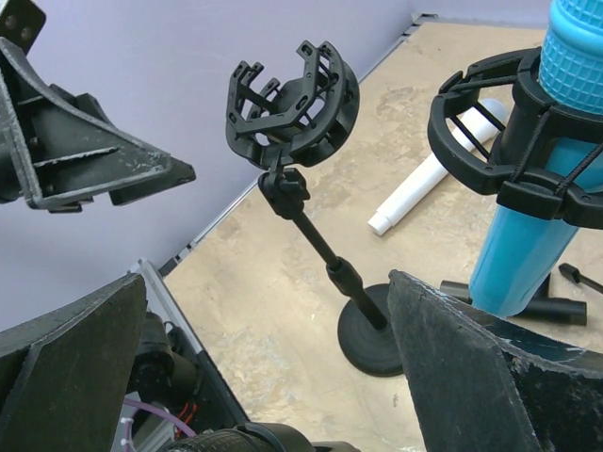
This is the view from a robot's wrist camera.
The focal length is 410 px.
Query: Give me the side offset to the microphone at (599, 54), measured from the fingertips.
(A) left 0.093 metres
(B) right 0.093 metres
Result: B
Query: Question for the scene: gripper goes 0.07 metres ahead in its facing direction — is the microphone at (599, 54) still beyond it?
(A) Yes
(B) No
Result: B
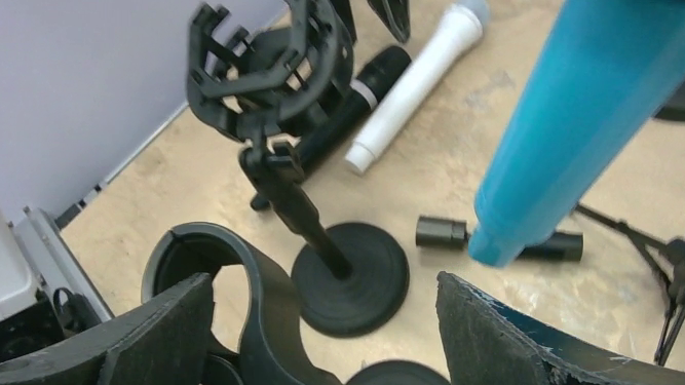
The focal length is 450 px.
Query: Give me the side offset to the microphone at (463, 23), measured from the fingertips.
(A) left 0.145 metres
(B) right 0.145 metres
Result: B
Query: Question for the scene: gripper goes 0.16 metres ahead in its facing direction — is the black mic at (373, 82) still beyond it?
(A) Yes
(B) No
Result: A
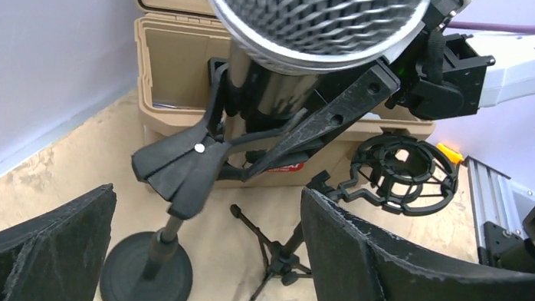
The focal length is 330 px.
Query: Give me the side offset to the microphone at (314, 11), measured from the fingertips.
(A) right 0.034 metres
(B) left 0.034 metres
Result: A
